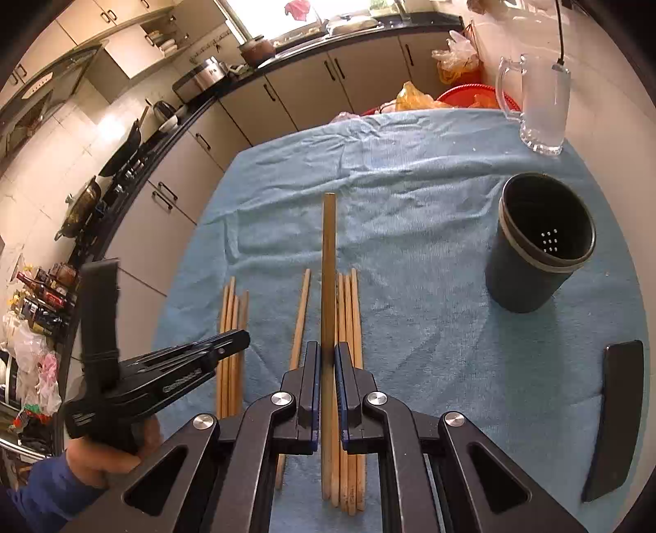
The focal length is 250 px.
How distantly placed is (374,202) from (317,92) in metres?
1.242

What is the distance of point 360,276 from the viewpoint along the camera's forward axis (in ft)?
0.861

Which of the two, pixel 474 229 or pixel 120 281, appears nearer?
pixel 474 229

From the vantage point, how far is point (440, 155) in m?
0.297

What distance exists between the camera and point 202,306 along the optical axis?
332mm

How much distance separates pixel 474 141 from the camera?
0.288m

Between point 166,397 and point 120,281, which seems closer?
point 166,397

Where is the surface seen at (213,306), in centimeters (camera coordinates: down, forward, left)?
(3.1, 32.4, 15.1)

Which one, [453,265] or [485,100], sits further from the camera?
[485,100]

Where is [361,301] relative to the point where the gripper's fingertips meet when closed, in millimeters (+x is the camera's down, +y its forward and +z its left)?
(-19, 120, -37)

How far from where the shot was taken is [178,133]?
3.118 feet

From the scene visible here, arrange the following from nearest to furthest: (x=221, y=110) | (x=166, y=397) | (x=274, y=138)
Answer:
(x=166, y=397) → (x=221, y=110) → (x=274, y=138)

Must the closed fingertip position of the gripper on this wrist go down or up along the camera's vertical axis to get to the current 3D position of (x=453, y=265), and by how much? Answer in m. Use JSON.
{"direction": "up", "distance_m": 0.055}

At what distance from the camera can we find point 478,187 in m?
0.252

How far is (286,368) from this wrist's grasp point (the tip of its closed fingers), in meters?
0.132

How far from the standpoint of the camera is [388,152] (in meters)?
0.336

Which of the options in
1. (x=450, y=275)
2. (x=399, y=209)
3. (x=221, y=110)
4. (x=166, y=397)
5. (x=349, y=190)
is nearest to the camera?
(x=166, y=397)

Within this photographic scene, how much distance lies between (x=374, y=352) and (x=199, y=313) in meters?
0.250

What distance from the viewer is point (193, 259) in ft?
1.285

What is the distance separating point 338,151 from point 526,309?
1.185ft

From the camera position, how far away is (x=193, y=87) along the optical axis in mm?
1017

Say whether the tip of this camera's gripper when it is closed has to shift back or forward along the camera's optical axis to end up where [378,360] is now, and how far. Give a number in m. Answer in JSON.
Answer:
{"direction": "forward", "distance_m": 0.087}

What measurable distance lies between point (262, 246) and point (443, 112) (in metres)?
0.402

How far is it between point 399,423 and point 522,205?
188 millimetres

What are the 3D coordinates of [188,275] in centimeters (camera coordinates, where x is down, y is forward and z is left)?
(-1.3, 37.8, 22.5)

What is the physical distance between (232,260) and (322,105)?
4.208 ft

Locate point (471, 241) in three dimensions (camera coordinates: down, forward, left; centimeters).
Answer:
(-4.4, 23.0, -15.6)
